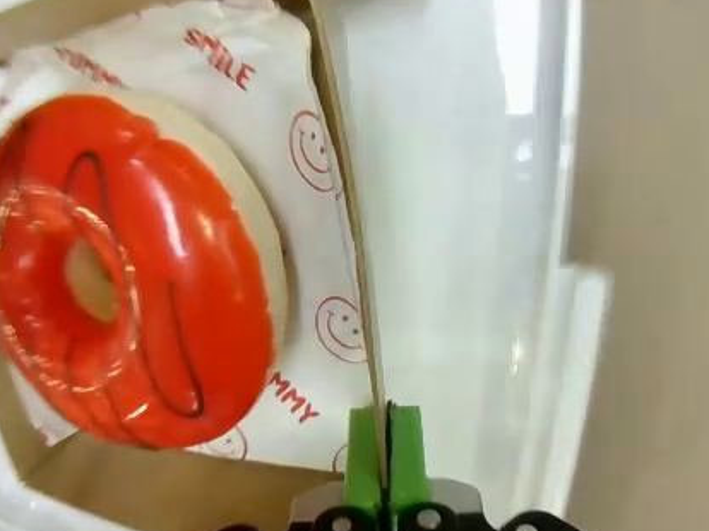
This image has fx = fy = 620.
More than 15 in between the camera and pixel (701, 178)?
no

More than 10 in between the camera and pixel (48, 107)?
no

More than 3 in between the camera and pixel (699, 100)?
yes

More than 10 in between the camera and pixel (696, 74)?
no

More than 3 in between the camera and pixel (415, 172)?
yes

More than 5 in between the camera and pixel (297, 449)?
yes

